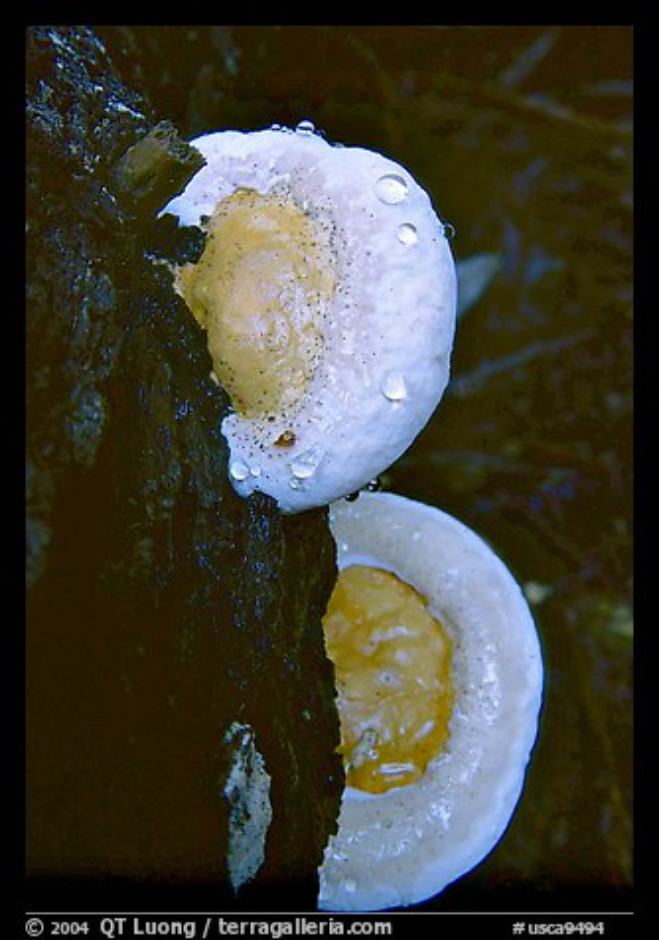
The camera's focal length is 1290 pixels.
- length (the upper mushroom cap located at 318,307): 4.9 cm
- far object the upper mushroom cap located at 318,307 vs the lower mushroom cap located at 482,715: the lower mushroom cap
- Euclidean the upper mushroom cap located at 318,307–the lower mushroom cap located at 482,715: 8.5 cm
